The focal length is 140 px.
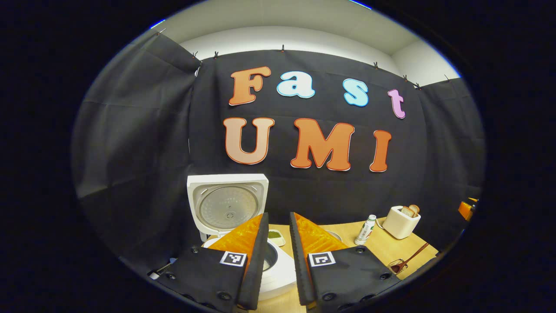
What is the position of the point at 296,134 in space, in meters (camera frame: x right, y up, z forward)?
(0.114, 0.150, 0.785)

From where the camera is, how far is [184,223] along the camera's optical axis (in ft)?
2.262

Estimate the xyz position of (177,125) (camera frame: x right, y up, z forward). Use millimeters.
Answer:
(-641, 237, 704)

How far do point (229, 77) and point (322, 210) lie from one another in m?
1.208

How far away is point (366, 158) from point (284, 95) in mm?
687

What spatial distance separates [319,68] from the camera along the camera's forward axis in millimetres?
734

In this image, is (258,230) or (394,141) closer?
(258,230)

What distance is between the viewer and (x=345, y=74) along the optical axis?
2.365 feet

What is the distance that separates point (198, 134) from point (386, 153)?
1.306 meters

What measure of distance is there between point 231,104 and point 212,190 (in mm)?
681

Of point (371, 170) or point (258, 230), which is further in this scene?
point (371, 170)

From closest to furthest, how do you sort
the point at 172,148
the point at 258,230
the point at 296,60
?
the point at 258,230 < the point at 172,148 < the point at 296,60

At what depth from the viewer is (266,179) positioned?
408mm

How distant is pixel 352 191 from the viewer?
0.785m

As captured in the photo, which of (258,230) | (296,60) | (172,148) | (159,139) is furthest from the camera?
(296,60)

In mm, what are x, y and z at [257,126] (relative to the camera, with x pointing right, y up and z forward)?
(-113, 209, 793)

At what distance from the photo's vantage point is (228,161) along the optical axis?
2.765 feet

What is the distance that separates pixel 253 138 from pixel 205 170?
419 mm

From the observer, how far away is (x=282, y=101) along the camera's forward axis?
0.775 meters

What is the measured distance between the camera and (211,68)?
77.3 cm

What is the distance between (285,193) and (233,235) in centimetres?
75.1

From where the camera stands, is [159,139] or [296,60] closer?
[159,139]

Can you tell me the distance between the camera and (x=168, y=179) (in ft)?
2.075
